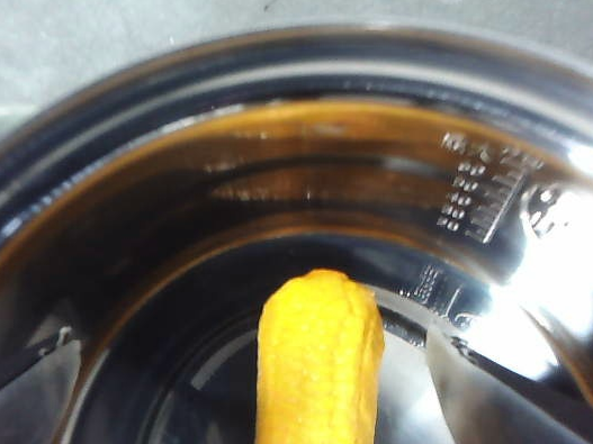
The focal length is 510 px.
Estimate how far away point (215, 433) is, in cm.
20.5
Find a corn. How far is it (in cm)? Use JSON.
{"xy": [321, 343], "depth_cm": 15.5}
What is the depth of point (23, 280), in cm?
14.7
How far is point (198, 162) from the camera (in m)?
0.16
